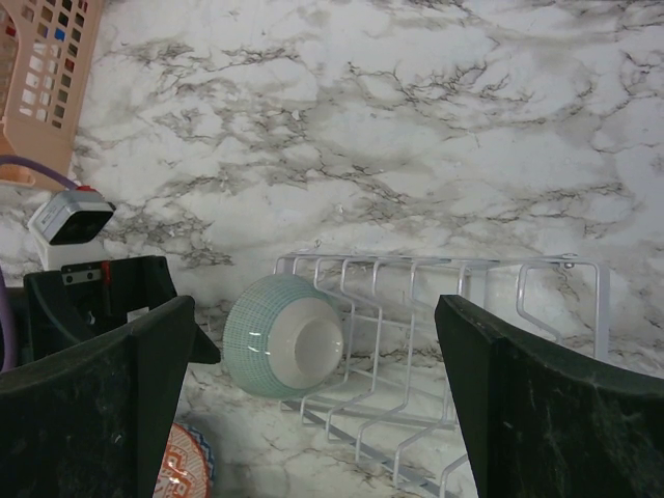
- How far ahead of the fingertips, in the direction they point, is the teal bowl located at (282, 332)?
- 0.071 metres
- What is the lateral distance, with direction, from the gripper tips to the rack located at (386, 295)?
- right by 0.064 metres
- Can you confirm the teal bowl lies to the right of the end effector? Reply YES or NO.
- NO
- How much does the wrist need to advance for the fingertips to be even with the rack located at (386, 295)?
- 0.155 metres
